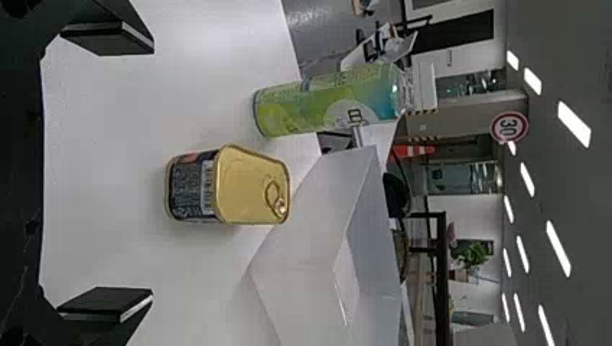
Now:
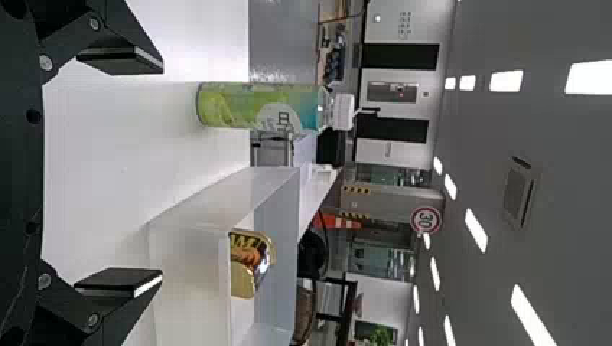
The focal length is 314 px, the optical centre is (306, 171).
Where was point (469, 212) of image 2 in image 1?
[562, 106]
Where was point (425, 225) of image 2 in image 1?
[508, 133]
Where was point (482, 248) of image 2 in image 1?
[585, 142]
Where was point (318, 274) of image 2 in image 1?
[402, 213]
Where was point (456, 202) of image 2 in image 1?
[543, 96]
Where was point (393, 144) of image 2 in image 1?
[454, 51]
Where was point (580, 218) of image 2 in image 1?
out of view
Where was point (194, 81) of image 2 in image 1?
[246, 97]
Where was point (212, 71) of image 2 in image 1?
[260, 75]
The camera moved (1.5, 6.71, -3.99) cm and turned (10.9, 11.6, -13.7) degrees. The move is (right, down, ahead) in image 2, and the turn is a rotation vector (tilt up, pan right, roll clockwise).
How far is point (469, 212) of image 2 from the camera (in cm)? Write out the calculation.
In image 1: (562, 106)
Lens distortion: small
Without the rotation = (562, 106) rotated by (-10.9, -11.6, 13.7) degrees = (470, 218)
Parallax in y = 218 - 212 = 6 px, too small to triangulate
Depth: about 527.1 cm
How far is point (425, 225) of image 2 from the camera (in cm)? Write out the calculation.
In image 1: (508, 133)
Lens distortion: small
Without the rotation = (508, 133) rotated by (-10.9, -11.6, 13.7) degrees = (425, 231)
Parallax in y = 231 - 225 = 6 px, too small to triangulate
Depth: about 470.7 cm
